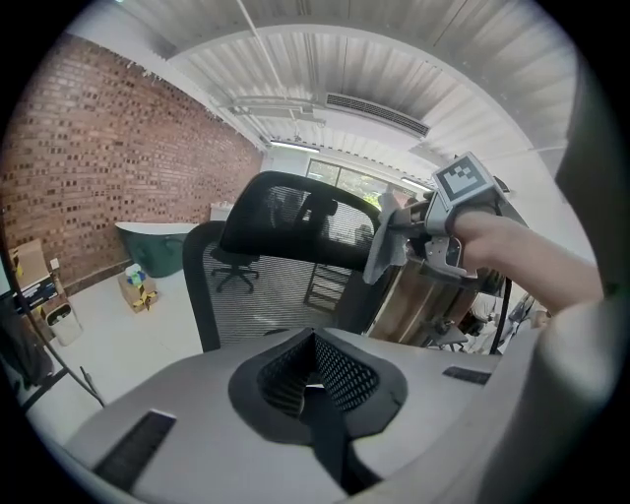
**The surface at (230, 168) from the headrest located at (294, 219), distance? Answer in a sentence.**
The vector from the surface at (230, 168) to the headrest located at (294, 219) has a length of 341.4 cm.

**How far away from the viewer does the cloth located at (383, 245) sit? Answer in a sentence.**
The cloth located at (383, 245) appears at a camera distance of 25.7 cm.

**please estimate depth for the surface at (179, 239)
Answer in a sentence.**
From where the picture was taken, the surface at (179, 239) is about 142.5 cm away.

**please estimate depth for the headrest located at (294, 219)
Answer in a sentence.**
In this image, the depth of the headrest located at (294, 219) is roughly 25.1 cm.

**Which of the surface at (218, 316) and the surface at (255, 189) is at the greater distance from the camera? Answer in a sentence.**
Comparing how far the surface at (218, 316) and the surface at (255, 189) are from the camera, the farther is the surface at (218, 316).

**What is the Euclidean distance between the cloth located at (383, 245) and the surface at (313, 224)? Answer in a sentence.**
The distance from the cloth located at (383, 245) to the surface at (313, 224) is 13.3 cm.

